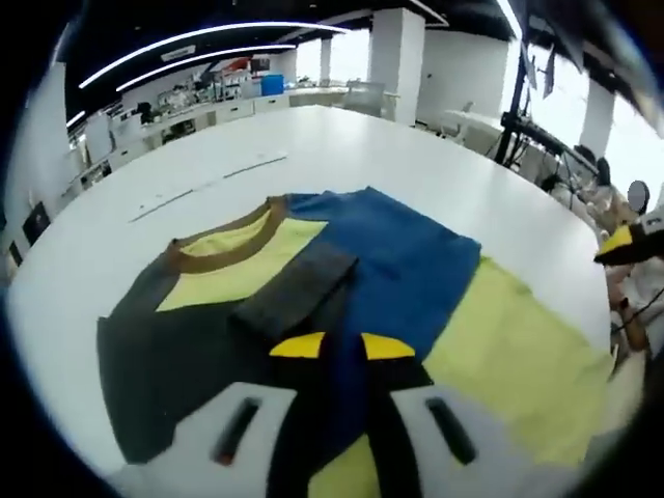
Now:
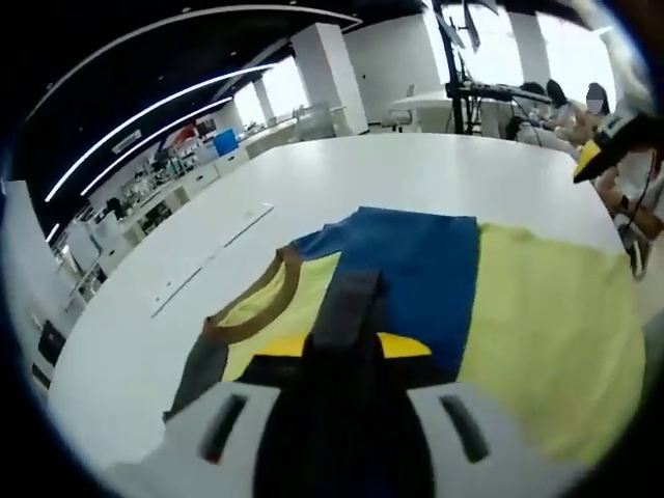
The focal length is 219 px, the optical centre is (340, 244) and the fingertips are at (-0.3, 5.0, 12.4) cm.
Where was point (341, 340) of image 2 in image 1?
[284, 317]
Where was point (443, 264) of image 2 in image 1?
[427, 279]
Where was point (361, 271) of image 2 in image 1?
[338, 251]
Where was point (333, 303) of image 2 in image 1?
[294, 272]
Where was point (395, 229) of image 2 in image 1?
[394, 223]
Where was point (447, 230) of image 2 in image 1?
[447, 247]
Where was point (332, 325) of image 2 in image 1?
[281, 296]
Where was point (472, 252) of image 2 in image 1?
[462, 281]
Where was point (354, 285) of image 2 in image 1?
[323, 263]
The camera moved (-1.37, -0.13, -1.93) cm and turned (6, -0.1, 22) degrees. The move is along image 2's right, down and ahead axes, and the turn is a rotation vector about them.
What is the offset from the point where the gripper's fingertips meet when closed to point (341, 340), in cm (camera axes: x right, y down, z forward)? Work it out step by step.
In image 1: (284, 317)
Lens distortion: too large to triangulate
Estimated depth ~ 14.0 cm
Right of the camera ~ 0.1 cm
Down from the camera ~ 6.6 cm
From the fingertips = (right, down, depth) - fingertips = (0.1, 6.6, 14.0) - (-0.3, 5.0, 12.4) = (0.4, 1.6, 1.6) cm
Between the fingers? no
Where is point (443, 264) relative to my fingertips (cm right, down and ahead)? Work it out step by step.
In image 1: (427, 279)
Lens distortion: small
With the camera's turn undone = (427, 279) rotated by (-6, 0.1, -22) degrees = (440, 266)
Shift in x = 440 - 443 = -3 px, too small to triangulate
Estimated depth ~ 17.7 cm
Right of the camera ~ 9.0 cm
Down from the camera ~ 1.7 cm
From the fingertips = (right, down, depth) - fingertips = (9.0, 1.7, 17.7) - (-0.3, 5.0, 12.4) = (9.3, -3.3, 5.3) cm
Between the fingers? no
